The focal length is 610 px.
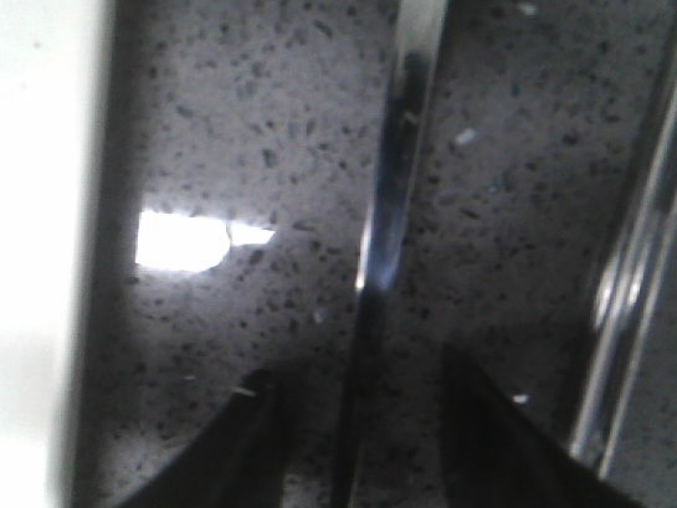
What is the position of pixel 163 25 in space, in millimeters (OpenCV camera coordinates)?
(-31, -40, 109)

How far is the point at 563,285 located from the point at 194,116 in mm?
78

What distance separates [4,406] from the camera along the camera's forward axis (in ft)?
0.407

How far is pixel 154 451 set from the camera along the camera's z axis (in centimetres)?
12.8

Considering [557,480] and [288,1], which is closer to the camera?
[557,480]

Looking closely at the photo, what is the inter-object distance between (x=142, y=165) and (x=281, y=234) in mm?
29

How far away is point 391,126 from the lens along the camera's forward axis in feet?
0.371

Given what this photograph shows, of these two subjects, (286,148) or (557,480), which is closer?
(557,480)

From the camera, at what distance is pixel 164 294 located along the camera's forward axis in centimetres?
12.1

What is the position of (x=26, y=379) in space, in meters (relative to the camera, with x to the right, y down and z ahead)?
(-0.061, 0.024, 0.122)

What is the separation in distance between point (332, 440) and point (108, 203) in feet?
0.213

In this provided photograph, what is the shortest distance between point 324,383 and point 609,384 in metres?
0.058

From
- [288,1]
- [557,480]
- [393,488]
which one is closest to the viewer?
[557,480]

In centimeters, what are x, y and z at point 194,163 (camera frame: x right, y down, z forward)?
(-2.7, -1.7, 11.5)

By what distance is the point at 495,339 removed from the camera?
123mm

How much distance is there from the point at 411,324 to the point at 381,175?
0.030 m

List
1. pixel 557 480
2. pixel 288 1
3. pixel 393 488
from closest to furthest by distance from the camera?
pixel 557 480
pixel 288 1
pixel 393 488

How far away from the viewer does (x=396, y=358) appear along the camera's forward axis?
0.124m

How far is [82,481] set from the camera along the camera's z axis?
13.0 cm

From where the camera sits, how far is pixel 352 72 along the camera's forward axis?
11.1 centimetres

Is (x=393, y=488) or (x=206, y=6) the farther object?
(x=393, y=488)

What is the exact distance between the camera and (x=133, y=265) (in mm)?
119

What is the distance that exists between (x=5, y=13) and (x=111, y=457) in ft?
0.284
